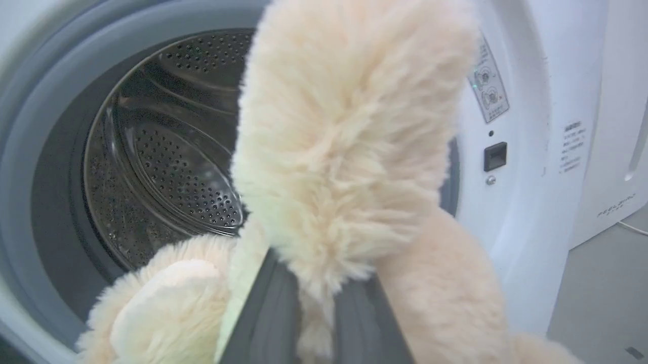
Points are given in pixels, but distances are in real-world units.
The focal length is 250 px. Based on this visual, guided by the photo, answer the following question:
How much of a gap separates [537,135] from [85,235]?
0.397 meters

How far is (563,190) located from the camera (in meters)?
0.224

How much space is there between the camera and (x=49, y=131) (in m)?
0.129

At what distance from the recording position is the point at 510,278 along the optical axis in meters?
0.247

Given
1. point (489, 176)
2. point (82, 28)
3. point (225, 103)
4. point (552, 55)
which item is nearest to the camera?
point (82, 28)

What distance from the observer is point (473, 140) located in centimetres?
20.2

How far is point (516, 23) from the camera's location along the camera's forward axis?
0.534 feet

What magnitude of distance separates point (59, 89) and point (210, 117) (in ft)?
1.296

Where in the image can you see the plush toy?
[343,151]

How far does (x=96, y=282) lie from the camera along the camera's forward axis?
0.686ft

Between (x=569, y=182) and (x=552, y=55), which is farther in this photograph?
(x=569, y=182)

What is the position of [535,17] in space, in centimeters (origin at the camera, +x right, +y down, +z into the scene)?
(14.4, -10.6, 15.7)

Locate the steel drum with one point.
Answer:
(167,162)

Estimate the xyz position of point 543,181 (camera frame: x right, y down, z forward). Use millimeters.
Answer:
(198, 5, 212)

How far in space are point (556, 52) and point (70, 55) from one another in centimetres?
30.3

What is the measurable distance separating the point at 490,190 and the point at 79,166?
1.187 ft

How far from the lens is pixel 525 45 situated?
0.170m

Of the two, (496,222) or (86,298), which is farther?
(496,222)

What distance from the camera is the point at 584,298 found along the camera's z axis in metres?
0.514
